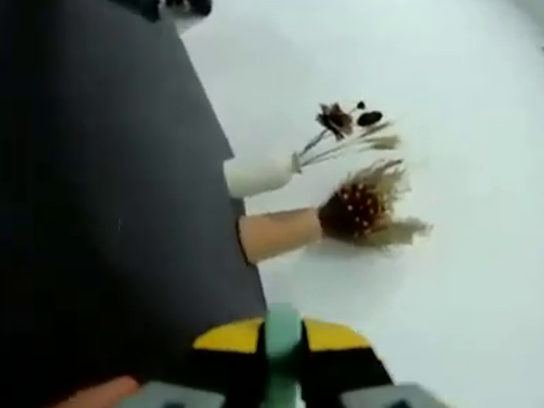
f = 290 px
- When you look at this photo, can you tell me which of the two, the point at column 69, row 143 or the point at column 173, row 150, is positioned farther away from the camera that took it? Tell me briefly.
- The point at column 173, row 150, it's more distant.
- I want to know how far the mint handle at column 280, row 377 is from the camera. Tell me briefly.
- 9.2 centimeters from the camera.
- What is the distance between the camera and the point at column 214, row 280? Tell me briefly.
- Roughly 27.9 centimeters from the viewpoint.
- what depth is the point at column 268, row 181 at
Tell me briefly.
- It's 49.4 centimeters away.
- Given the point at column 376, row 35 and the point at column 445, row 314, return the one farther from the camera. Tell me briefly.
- The point at column 376, row 35 is further away.
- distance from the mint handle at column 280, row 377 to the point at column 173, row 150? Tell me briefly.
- Somewhere around 21.3 centimeters.
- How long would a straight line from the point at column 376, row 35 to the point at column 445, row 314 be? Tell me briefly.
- Roughly 85.6 centimeters.
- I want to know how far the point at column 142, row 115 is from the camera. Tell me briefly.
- About 18.6 centimeters.
